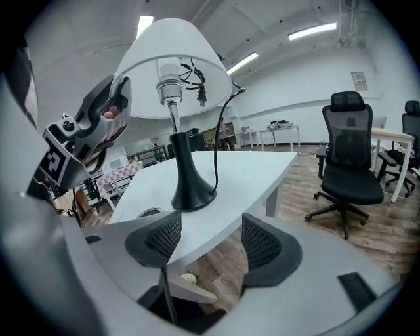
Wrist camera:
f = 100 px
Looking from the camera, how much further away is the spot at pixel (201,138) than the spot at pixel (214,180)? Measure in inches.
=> 75 inches
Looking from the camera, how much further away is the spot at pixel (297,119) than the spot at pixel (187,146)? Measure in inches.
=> 98 inches
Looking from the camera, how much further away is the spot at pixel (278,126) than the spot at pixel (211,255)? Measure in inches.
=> 66 inches
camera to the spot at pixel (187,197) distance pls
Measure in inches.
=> 7 inches
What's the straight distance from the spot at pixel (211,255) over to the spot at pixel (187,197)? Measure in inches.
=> 34 inches
